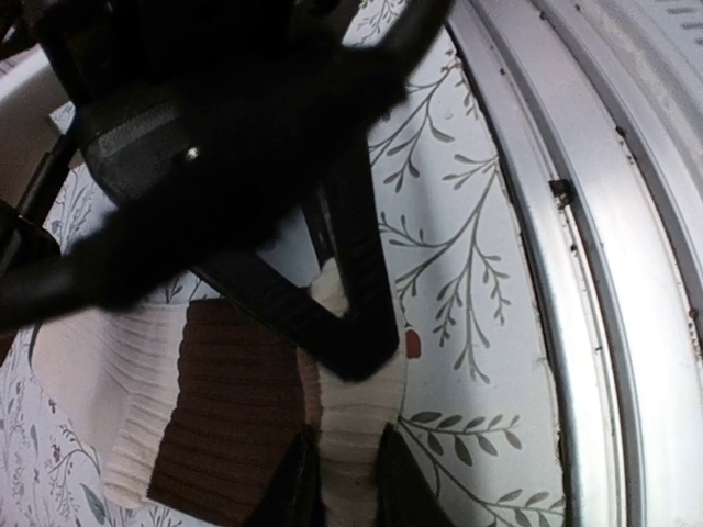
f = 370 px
[request] Find the distance between the metal table rail located at (x=593, y=275) and the camera. (in cm) Reply in plain English.
[reply] Seen from the camera, the metal table rail located at (x=593, y=275) lies at a depth of 9.0 cm.
[request] Find the distance between the socks located at (x=352, y=439) and the camera. (in cm) Reply in plain English.
[reply] Seen from the camera, the socks located at (x=352, y=439) lies at a depth of 8.3 cm.
[request] Find the distance between pixel (x=223, y=307) and the camera. (in cm) Reply in plain English.
[reply] Seen from the camera, pixel (x=223, y=307) lies at a depth of 13.4 cm.
